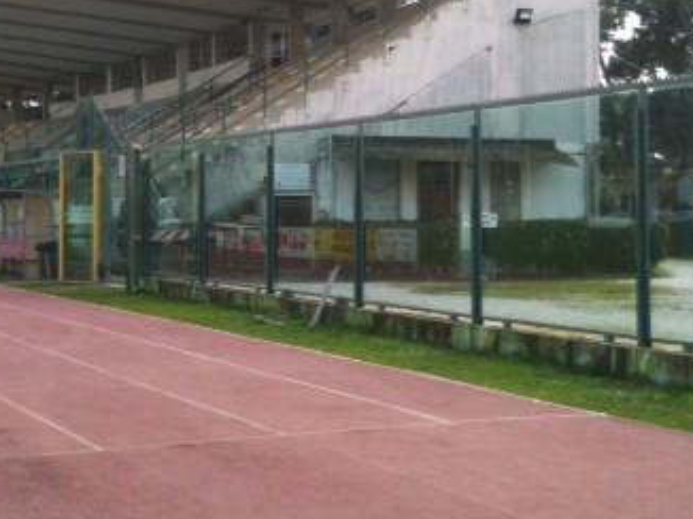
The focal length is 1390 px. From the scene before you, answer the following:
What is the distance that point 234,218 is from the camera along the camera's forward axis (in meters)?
23.2

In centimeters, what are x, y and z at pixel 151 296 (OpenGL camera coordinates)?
(-365, -69, -2624)

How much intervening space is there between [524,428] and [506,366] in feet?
12.7

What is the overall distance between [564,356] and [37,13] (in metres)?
39.4

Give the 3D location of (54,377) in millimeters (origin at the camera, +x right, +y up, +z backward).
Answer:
(-3025, -1215, -14540)

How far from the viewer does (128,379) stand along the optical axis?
46.8ft

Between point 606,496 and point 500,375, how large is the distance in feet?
18.7

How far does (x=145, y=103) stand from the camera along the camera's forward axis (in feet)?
184

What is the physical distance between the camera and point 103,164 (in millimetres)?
30017

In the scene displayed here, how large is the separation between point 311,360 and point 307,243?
5.13 m

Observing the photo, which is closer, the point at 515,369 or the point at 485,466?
the point at 485,466

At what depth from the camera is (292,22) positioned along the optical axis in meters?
47.4

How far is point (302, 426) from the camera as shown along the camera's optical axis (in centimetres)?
1118

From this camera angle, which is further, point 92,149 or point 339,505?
point 92,149

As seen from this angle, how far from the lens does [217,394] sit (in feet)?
42.9

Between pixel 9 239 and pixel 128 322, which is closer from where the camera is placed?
pixel 128 322

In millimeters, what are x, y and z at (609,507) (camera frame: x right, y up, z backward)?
(1523, -1431, -8197)

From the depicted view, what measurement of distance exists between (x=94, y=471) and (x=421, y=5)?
2906cm

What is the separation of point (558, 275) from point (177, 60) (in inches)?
1647

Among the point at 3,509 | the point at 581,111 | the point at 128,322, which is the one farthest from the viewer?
the point at 128,322

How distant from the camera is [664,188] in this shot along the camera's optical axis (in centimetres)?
1321

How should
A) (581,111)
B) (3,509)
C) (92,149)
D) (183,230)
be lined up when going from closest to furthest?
(3,509) → (581,111) → (183,230) → (92,149)

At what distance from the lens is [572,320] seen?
47.7ft
